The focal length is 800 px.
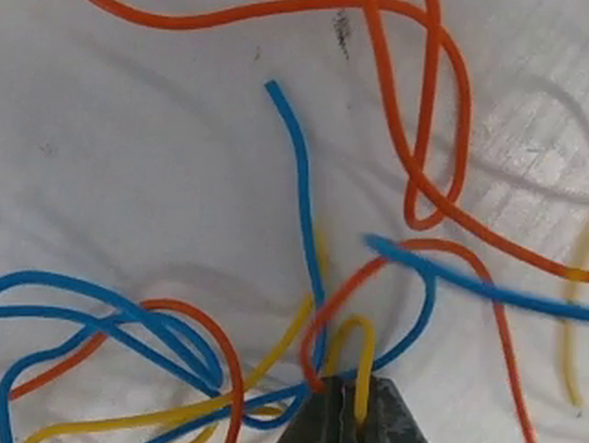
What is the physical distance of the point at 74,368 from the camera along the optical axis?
14.9cm

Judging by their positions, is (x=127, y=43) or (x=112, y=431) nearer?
(x=127, y=43)

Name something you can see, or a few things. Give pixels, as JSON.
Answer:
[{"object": "yellow strand", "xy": [360, 350]}]

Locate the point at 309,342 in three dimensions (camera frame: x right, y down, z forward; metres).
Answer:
(0.002, 0.023, 0.148)

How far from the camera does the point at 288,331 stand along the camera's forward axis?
147 mm

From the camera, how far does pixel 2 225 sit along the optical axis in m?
0.138

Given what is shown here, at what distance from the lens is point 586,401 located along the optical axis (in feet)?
0.508

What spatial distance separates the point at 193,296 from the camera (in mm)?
144

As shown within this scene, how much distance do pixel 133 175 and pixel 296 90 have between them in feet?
0.100

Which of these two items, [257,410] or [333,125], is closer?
[333,125]

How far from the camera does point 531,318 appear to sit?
0.483ft

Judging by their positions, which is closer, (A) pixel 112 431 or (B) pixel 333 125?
(B) pixel 333 125

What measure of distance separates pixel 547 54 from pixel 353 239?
0.045 meters

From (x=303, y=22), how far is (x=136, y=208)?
41mm

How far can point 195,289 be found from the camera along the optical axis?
14.3cm

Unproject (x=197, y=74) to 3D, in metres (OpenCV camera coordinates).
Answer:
(-0.015, -0.023, 0.129)

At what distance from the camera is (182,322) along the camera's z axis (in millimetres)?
145
